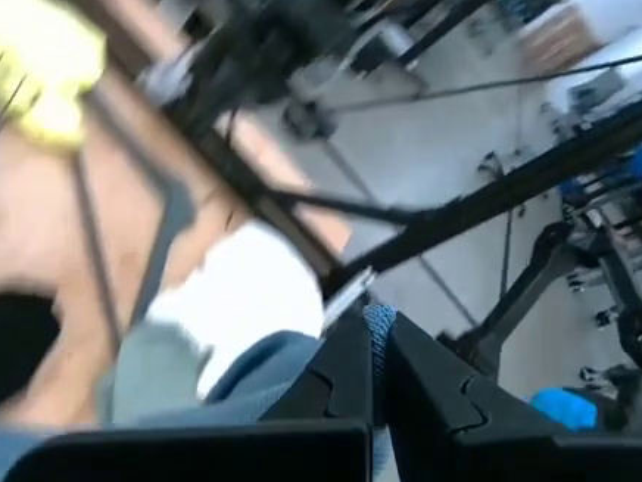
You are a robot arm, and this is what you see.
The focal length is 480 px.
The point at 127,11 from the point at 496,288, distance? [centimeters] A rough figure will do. 340 centimeters
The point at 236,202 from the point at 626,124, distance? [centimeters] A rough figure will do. 54 centimeters
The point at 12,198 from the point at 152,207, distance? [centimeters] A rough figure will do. 17 centimeters
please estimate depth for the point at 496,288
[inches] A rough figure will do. 143 inches
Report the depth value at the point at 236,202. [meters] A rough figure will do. 0.77 meters
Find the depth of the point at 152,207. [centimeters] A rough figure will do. 65 centimeters
